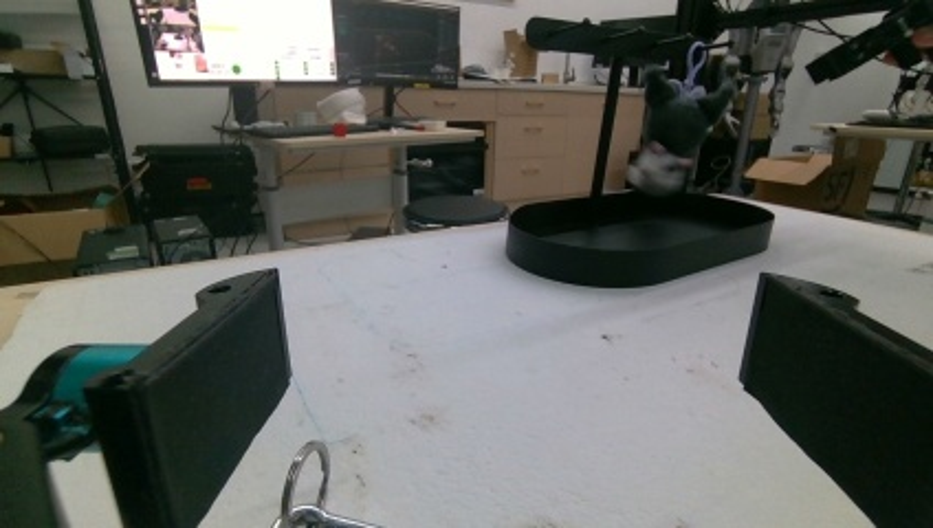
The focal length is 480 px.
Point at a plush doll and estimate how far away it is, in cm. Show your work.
Pixel: (685, 108)
Endpoints: (670, 195), (689, 85)
Apparent span = sqrt((689 - 670)**2 + (195 - 85)**2) = 112 px
Real span ~ 11.5 cm
Distance = focal length * real span / apparent span = 480 * 11.5 / 112 = 49.3 cm
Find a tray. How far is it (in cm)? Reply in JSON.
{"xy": [555, 247], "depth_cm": 36.1}
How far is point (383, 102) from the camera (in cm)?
208.3
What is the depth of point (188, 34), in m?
1.403
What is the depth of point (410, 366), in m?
0.252
